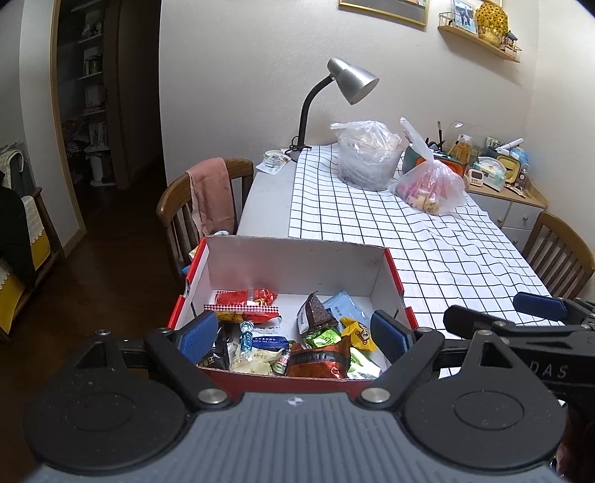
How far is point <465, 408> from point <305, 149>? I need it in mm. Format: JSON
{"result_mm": 1044}
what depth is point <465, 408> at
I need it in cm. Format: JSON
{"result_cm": 4.7}
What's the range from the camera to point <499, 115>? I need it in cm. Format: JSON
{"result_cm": 99.7}
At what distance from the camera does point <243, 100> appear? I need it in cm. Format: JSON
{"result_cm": 101.8}
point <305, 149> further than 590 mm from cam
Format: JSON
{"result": true}
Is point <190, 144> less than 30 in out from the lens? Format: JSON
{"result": false}
